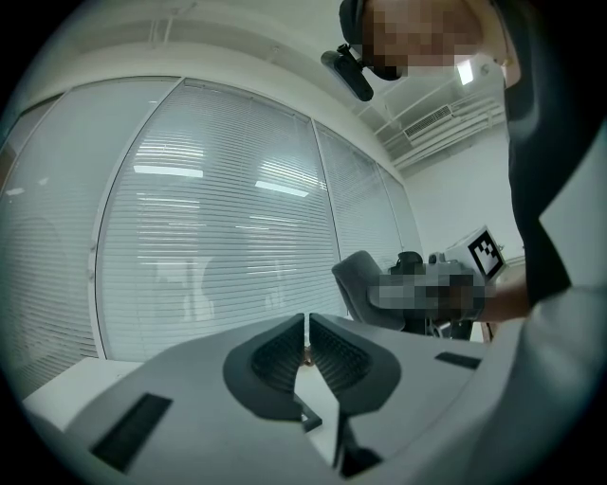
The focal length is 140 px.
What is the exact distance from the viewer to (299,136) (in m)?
0.87

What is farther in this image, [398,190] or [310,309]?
[398,190]

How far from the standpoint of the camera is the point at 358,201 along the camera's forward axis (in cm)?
103.4

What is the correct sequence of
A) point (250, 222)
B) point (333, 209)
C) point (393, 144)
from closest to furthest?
point (250, 222) → point (333, 209) → point (393, 144)

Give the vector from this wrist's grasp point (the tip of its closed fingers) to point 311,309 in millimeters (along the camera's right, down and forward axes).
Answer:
(38, 253, 503)

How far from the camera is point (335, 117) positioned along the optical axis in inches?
50.60

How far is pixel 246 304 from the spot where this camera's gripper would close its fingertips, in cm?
46.2

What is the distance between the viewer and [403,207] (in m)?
1.72

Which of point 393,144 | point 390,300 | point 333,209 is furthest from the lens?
point 393,144

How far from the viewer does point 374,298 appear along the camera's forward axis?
14.7 cm

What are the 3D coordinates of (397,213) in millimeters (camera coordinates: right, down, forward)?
(1158, -343, 1508)

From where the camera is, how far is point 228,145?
0.56 meters

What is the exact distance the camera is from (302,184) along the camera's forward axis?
0.76 m

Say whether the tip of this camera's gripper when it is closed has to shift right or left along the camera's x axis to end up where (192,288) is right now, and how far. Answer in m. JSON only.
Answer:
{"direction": "left", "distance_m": 0.375}

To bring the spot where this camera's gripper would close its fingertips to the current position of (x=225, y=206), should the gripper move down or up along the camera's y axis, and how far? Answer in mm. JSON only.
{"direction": "up", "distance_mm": 196}

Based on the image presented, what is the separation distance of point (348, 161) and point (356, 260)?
1273 millimetres

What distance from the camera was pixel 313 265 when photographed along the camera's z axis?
675 millimetres

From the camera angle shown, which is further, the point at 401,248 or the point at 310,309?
the point at 401,248

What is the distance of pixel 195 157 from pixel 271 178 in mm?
358

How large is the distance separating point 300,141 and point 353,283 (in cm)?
101.4

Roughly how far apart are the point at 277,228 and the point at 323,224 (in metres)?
0.28

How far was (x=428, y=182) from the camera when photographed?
1.87 m

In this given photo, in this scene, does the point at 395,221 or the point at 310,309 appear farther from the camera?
the point at 395,221

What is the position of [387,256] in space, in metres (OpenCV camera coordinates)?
(0.720, 0.119, 1.087)

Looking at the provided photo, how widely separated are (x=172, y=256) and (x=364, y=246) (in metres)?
1.02

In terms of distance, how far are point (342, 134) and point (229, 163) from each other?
1276 millimetres

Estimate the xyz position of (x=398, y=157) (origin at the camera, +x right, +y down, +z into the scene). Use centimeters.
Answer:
(177.8, -154.6, 208.6)
